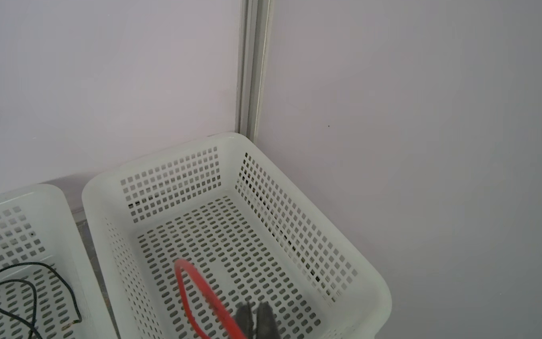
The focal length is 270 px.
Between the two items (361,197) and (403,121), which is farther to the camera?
(361,197)

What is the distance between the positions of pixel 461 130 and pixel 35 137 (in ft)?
1.679

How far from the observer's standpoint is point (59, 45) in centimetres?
31.2

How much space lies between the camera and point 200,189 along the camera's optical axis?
47.4 cm

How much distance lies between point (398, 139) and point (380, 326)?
184mm

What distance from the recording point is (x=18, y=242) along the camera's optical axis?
0.336m

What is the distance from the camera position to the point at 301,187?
18.41 inches

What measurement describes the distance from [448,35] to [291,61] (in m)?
0.208

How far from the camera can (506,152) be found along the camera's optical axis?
23.3 cm

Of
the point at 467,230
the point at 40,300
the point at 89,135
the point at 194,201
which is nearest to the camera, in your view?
the point at 467,230

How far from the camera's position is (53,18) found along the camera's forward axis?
29.5 centimetres

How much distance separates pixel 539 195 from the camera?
22.4 centimetres

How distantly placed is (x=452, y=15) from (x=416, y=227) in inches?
7.83

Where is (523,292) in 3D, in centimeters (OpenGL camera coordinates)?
(21.8, -10.0, -25.1)

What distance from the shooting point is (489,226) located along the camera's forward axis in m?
0.259

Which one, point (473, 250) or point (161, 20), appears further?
point (161, 20)

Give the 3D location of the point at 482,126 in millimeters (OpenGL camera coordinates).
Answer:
(177, 34, -241)

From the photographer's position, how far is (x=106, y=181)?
0.358 meters

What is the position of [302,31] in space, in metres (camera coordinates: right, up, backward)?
(0.041, 0.176, -0.370)

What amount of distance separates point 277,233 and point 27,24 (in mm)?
409

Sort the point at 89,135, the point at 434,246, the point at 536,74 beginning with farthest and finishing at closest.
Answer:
the point at 89,135 → the point at 434,246 → the point at 536,74

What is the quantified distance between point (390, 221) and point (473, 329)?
0.123 metres
